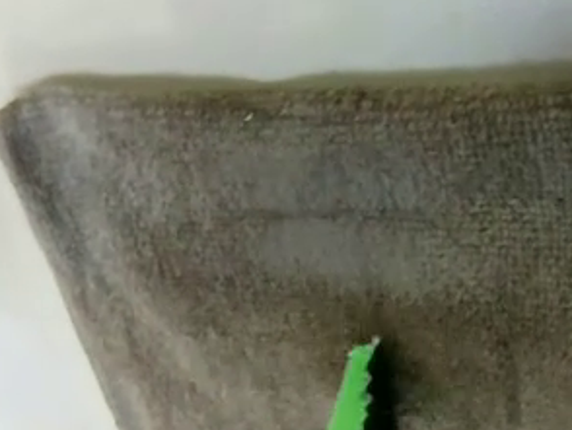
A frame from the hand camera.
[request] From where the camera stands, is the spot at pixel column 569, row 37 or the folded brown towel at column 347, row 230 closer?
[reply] The spot at pixel column 569, row 37.
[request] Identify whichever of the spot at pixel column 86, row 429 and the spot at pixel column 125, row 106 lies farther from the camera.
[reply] The spot at pixel column 86, row 429.
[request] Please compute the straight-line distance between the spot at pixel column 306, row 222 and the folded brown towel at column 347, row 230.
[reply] 0.009 m.
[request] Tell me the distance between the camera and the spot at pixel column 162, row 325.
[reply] 0.174 m.
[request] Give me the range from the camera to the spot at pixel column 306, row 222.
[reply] 0.144 m.
